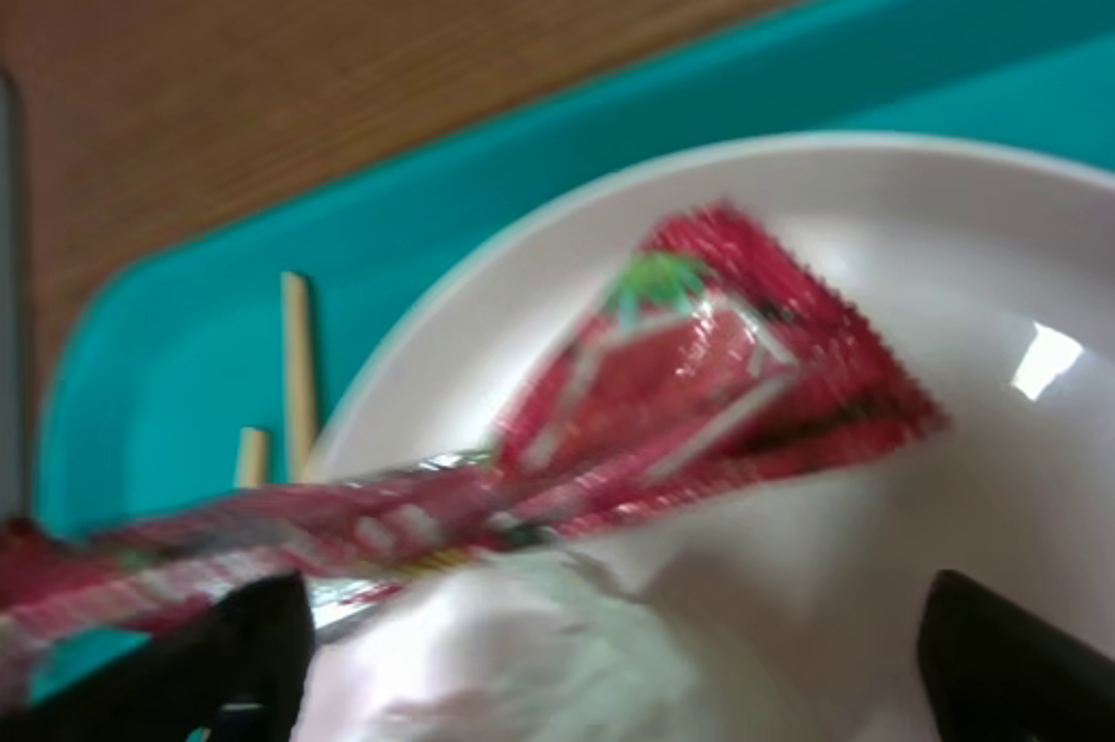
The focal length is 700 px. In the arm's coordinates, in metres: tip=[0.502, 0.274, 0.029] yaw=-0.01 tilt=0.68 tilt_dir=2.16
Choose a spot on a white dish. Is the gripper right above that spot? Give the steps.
White dish: at (1090, 311)
Spot straight below the gripper: (674, 574)
Offset right in the image ≈ 0.062 m
Offset up in the image ≈ 0.040 m
Image right, in the arm's axes = (cos(yaw), sin(yaw)) = (cos(-0.01), sin(-0.01)) = (1.000, -0.010)
Image up, in the arm's axes = (-sin(yaw), cos(yaw)) = (0.010, 1.000)
Move = offset right · image right + offset up · image up = 0.062 · (1.000, -0.010) + 0.040 · (0.010, 1.000) = (0.062, 0.039) m
Target = tip + move = (0.502, 0.274) + (0.062, 0.039) = (0.564, 0.313) m
Distance to move = √(0.062² + 0.039²) = 0.073 m
Lined up (within 0.02 m)? 0.073 ≥ 0.02, so no
